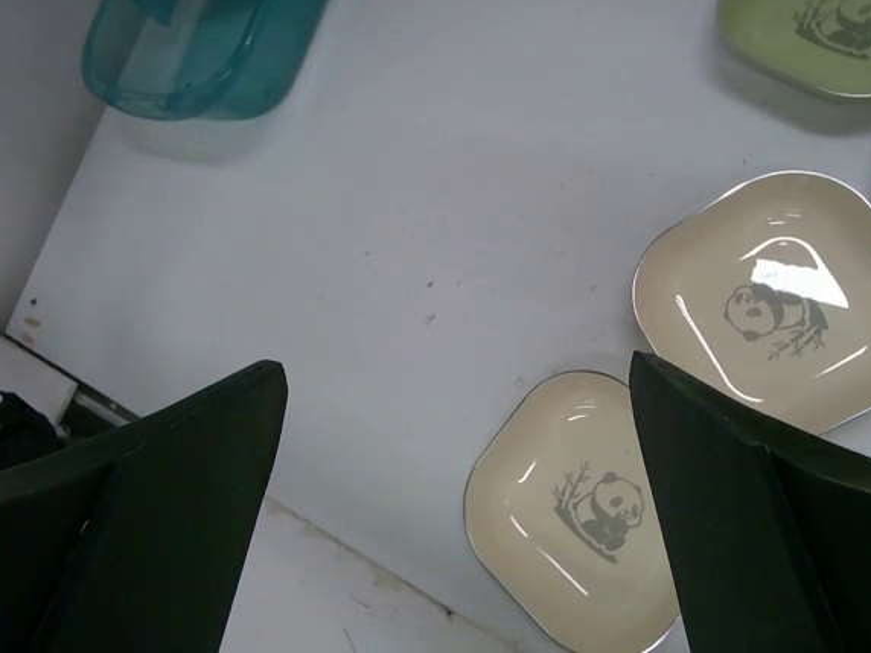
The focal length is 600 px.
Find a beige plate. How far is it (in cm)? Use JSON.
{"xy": [784, 294], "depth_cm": 36.3}
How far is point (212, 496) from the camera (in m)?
0.11
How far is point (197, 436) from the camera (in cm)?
10.3
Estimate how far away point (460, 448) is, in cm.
42.6
